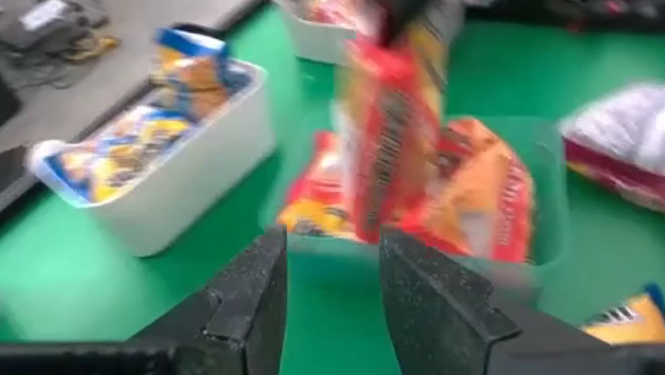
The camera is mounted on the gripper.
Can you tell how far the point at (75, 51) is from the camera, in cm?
273.0 cm.
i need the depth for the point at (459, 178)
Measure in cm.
29.3 cm.
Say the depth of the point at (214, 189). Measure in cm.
42.0 cm.
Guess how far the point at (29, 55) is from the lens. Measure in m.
2.808 m.
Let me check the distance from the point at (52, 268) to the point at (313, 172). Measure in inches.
10.4 in.
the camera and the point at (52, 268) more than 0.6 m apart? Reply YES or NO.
NO.
